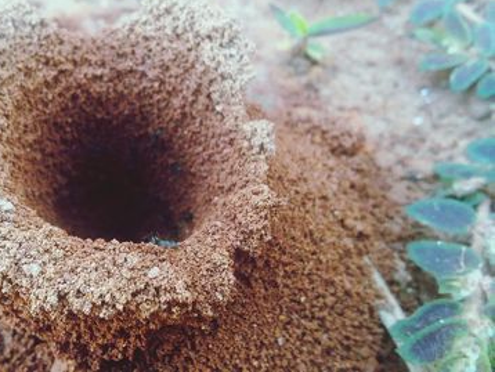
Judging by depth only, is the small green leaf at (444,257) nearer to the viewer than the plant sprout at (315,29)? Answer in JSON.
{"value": true}
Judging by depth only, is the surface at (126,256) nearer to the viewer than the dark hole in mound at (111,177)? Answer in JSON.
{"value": true}
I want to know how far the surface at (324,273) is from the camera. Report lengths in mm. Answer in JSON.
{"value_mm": 109}
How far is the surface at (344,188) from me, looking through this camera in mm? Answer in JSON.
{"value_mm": 117}
